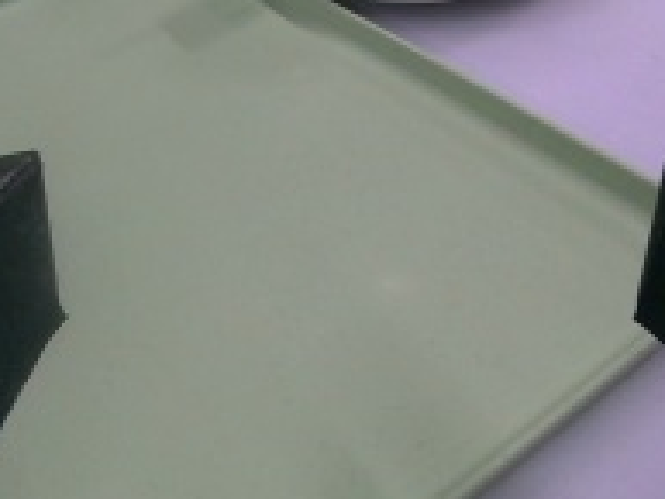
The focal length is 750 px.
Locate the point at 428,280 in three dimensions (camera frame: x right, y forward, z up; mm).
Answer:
(29, 231, -9)

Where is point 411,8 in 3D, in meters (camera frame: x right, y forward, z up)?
(0.038, 0.354, 0.115)

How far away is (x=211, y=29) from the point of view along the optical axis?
0.36 m

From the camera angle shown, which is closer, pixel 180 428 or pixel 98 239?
pixel 180 428

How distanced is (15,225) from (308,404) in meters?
0.13

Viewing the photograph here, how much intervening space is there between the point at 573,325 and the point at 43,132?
0.23m

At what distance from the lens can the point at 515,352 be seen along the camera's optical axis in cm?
20.9

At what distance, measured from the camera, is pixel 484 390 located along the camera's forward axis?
0.662 ft

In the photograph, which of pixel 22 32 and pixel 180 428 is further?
pixel 22 32

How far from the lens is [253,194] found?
10.64 inches

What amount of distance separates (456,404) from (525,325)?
3.3 centimetres

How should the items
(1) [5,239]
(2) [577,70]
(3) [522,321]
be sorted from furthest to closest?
(2) [577,70] > (3) [522,321] > (1) [5,239]

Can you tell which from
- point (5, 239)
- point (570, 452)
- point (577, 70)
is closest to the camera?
point (5, 239)

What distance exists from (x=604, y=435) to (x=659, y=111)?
0.461 ft

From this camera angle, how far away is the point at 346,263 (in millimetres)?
241

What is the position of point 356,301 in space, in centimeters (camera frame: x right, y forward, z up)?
(0.7, 22.9, -1.5)

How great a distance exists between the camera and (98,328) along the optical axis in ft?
0.77

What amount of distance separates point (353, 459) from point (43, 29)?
0.30 meters

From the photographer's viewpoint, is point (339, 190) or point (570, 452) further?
point (339, 190)

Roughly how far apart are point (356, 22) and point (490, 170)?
4.18 inches

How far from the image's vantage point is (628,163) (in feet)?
0.80

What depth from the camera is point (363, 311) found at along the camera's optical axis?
0.23m

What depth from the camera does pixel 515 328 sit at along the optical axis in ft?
0.70
